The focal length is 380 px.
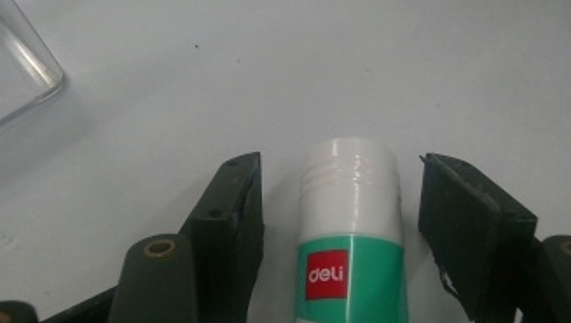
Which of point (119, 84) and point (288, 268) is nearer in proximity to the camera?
point (288, 268)

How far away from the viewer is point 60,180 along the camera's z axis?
0.12m

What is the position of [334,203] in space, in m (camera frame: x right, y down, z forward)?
(0.011, 0.009, 0.084)

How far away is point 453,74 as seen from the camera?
0.14m

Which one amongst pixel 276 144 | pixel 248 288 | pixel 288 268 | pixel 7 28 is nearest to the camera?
pixel 248 288

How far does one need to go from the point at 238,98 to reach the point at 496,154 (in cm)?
8.7

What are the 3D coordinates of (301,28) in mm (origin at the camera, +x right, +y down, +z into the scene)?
(6, -52, 149)

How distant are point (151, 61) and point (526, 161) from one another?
13.3 cm

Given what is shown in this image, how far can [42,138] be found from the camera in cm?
12.3

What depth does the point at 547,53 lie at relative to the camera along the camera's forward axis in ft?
0.47

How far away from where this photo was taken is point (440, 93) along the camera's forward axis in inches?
5.18

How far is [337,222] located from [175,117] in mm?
72

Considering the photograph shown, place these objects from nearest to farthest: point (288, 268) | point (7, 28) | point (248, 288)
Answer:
point (248, 288) < point (288, 268) < point (7, 28)

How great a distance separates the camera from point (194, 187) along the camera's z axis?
0.11 meters

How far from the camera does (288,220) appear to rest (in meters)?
0.11

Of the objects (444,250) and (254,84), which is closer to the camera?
(444,250)

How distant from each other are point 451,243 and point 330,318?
0.03m

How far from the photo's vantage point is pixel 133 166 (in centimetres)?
11.8

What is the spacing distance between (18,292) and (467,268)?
10.9cm

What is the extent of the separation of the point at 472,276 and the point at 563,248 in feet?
0.05

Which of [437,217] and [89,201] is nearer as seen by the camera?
[437,217]

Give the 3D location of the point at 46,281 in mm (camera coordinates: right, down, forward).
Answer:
(-63, 32, 100)

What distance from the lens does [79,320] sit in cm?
6.1
